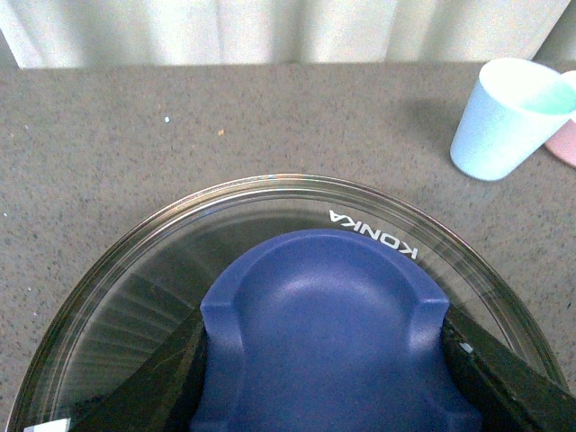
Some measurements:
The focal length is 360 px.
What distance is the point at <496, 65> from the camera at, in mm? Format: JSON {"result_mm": 294}
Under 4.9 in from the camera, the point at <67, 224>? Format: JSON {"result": false}
